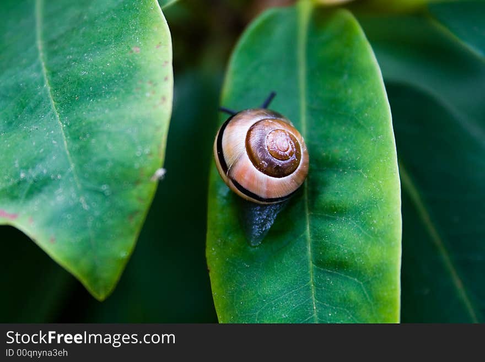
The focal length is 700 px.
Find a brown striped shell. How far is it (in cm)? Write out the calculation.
Position in the image: (261, 156)
Endpoints: (227, 120), (294, 191)
Apparent span = sqrt((294 - 227)^2 + (191 - 120)^2) = 98 px
Real span: about 2.1 cm
Depth = focal length * real span / apparent span = 700 * 2.1 / 98 = 15.0 cm
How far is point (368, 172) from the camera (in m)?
0.141
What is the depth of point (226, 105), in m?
0.158
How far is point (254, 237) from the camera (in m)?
0.144
